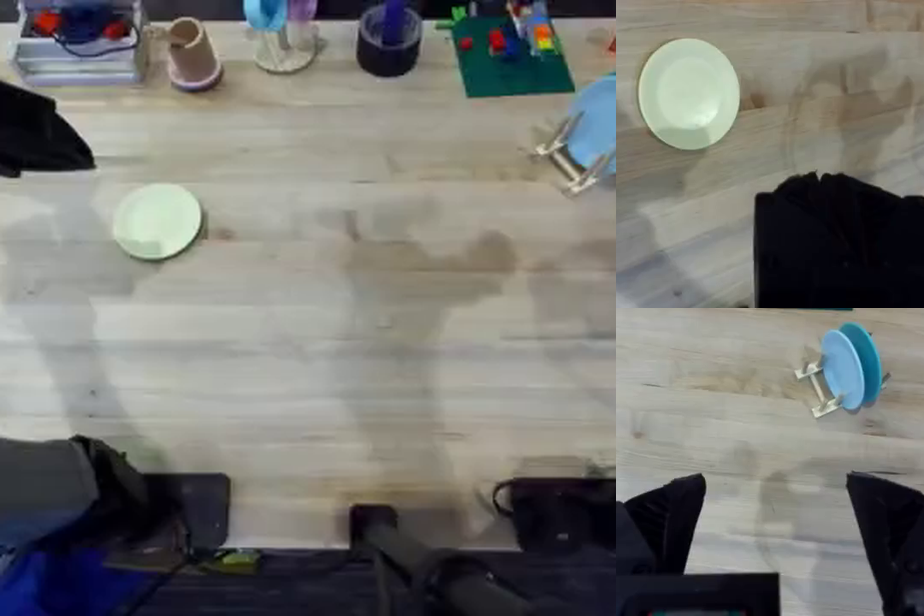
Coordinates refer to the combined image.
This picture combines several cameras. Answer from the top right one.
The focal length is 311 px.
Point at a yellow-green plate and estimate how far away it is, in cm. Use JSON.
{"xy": [690, 93], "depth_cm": 32.9}
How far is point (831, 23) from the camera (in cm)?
43.8
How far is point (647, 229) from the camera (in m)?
0.331
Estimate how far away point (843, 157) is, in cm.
50.6
